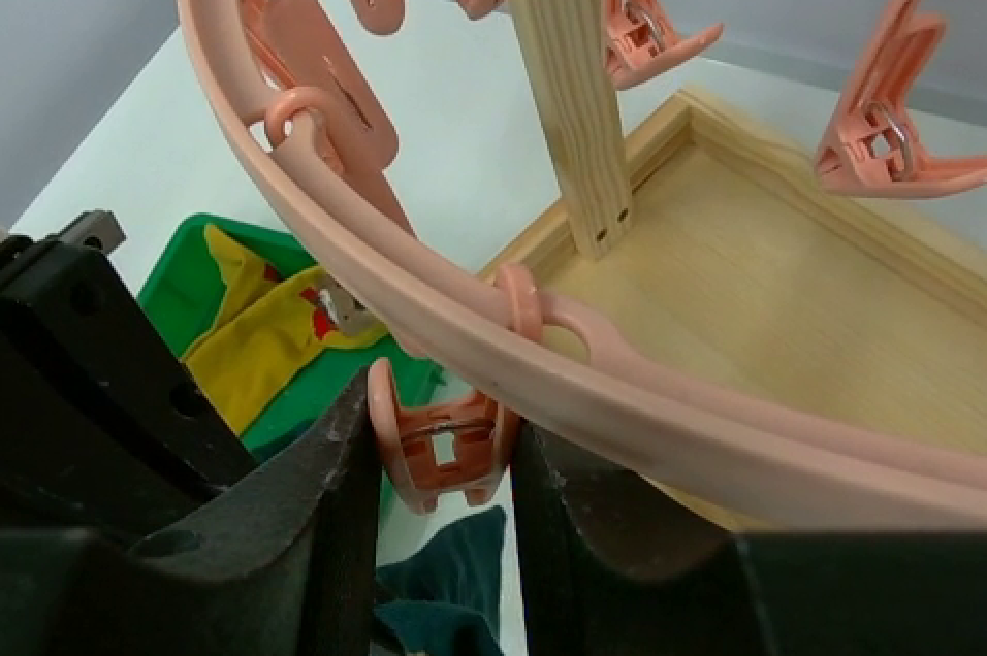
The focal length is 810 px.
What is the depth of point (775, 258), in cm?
55.3
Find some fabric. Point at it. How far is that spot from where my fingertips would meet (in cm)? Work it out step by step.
Where the fingertips would meet: pixel (444, 388), depth ≈ 14.9 cm
Fabric: pixel (273, 326), depth ≈ 61.3 cm
Forward = object depth - fingertip depth = 61.3 - 14.9 = 46.4 cm
Right of the fingertips ≈ -13.6 cm
Down from the fingertips ≈ 1.8 cm
Straight-line distance = √(forward² + right² + down²) = √(46.4² + (-13.6)² + 1.8²) = 48.4 cm
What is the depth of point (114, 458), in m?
0.172
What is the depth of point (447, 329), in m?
0.107
